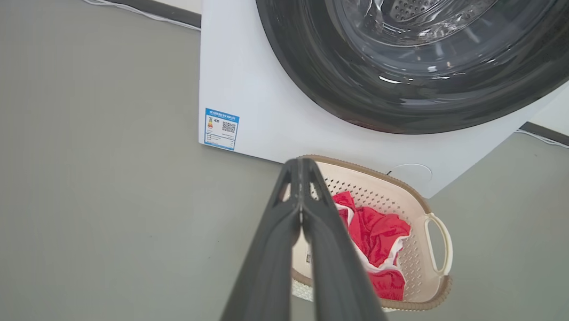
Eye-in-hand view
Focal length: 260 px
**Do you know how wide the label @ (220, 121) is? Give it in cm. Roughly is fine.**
7

